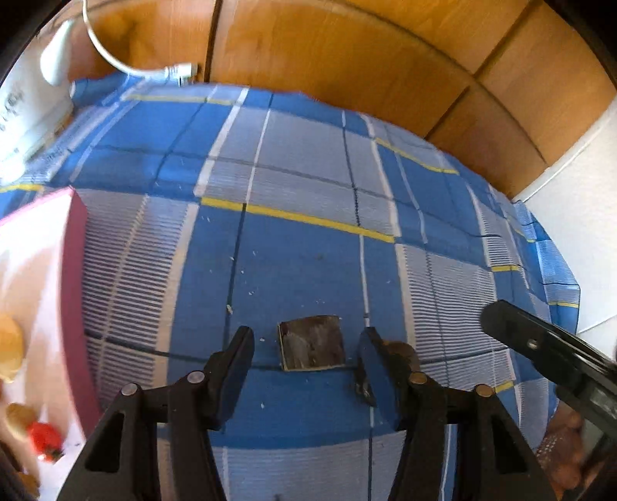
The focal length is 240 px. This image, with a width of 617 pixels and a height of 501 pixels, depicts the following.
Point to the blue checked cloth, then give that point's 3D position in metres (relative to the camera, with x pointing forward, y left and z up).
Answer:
(308, 262), at (0.168, -0.001, 0.004)

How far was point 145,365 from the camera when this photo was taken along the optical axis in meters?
0.104

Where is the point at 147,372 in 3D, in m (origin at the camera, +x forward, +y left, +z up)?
(0.103, 0.090, -0.059)

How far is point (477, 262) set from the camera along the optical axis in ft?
0.807

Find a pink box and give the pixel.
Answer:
(73, 269)

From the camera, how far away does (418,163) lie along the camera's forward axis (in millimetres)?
289

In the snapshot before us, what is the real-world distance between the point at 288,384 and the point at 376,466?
0.299 feet

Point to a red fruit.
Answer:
[44,439]

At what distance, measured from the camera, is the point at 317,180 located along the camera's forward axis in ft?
0.667

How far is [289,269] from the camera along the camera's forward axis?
160mm

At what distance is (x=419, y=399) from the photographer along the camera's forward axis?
64 millimetres

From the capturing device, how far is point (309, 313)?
0.153 metres

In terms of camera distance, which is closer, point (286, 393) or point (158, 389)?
point (158, 389)

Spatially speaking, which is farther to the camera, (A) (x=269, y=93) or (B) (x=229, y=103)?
(A) (x=269, y=93)

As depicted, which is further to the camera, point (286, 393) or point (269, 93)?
point (269, 93)

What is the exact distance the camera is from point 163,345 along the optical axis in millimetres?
113

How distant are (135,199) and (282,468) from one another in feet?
0.683

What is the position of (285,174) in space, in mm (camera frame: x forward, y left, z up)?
(194, 18, 82)

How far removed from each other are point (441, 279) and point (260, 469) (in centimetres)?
22.0

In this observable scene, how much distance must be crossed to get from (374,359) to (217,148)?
0.673 ft
